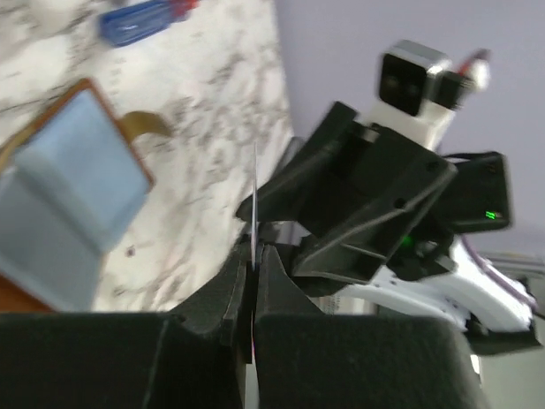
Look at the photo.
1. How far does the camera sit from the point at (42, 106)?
21.1 cm
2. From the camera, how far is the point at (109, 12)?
24.5 cm
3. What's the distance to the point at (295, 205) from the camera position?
26.7 cm
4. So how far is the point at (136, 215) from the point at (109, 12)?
15.5 cm
